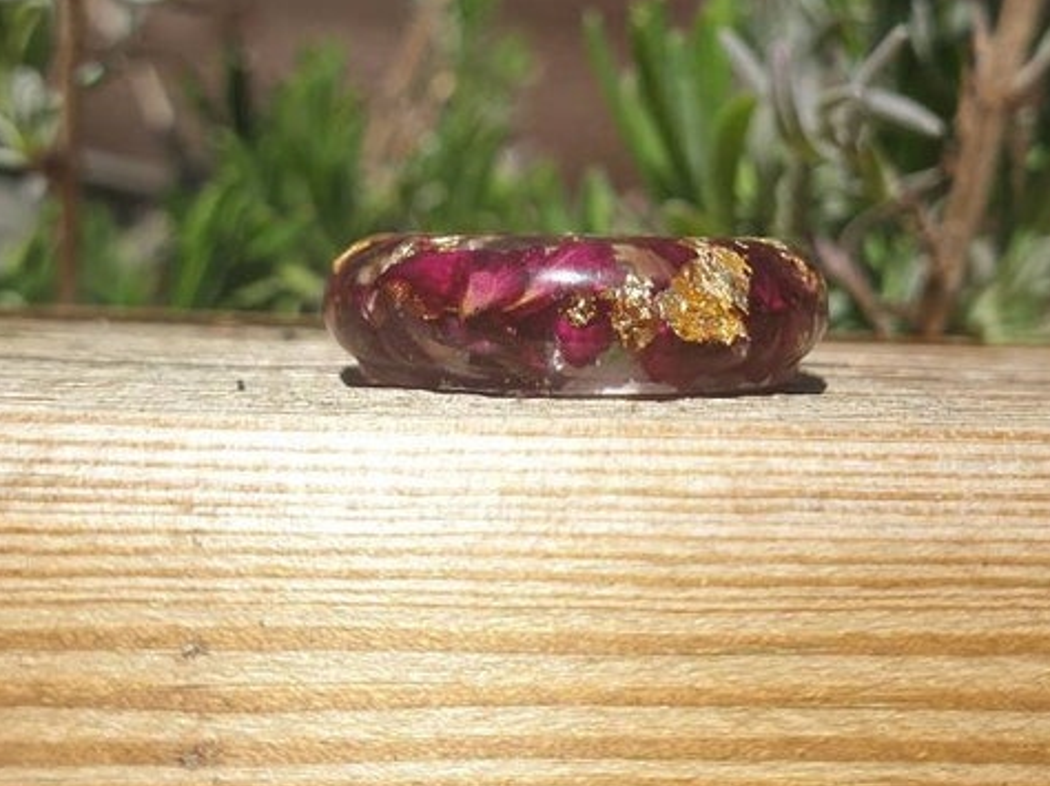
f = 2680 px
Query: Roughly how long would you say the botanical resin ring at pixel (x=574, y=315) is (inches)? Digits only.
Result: 0.9
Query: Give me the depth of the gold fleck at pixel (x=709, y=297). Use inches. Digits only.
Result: 5.1
